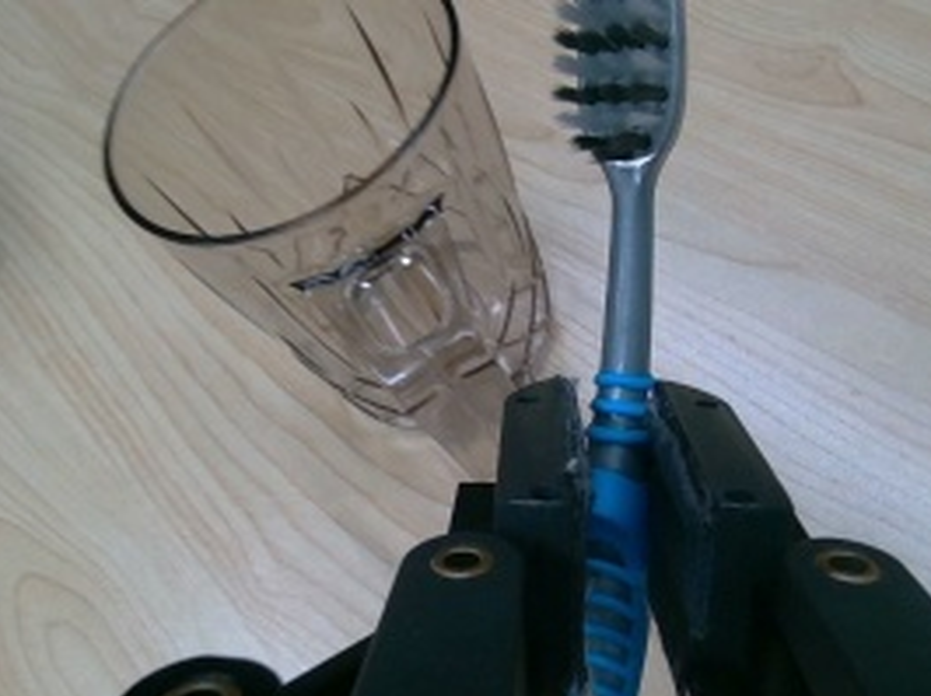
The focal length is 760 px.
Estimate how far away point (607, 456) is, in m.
0.096
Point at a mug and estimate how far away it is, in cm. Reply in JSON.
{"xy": [334, 211], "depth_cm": 13.1}
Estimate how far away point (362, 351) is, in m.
0.169
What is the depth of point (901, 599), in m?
0.067
